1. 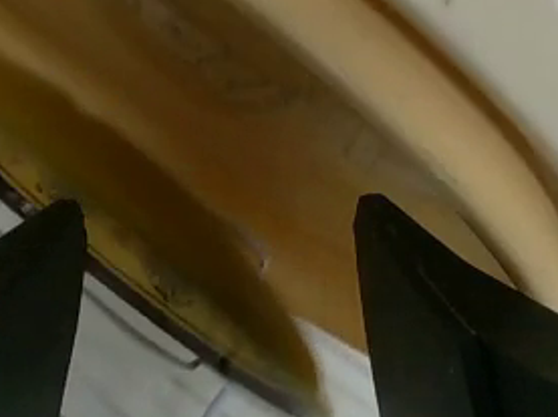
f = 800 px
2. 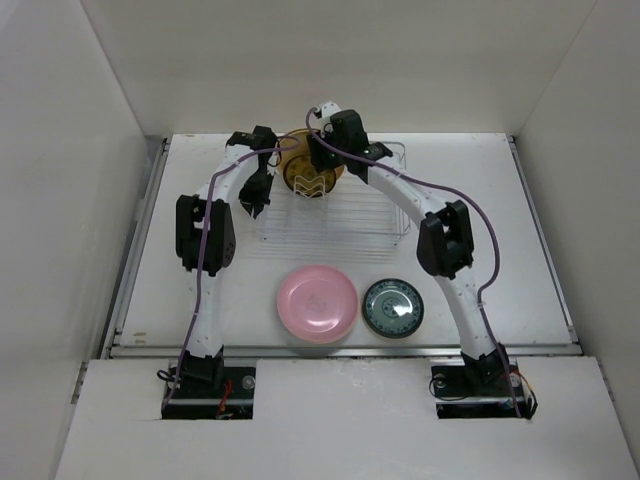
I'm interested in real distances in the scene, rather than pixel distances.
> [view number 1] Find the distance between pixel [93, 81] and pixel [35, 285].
Approx. 89 mm.
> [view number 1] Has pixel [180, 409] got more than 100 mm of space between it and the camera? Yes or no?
Yes.
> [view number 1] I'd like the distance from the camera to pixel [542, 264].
Approx. 117 mm.
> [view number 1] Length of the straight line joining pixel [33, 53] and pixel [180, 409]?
Approx. 138 mm.
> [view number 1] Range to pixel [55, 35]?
Approx. 187 mm.
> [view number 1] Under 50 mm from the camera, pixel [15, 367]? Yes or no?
No.
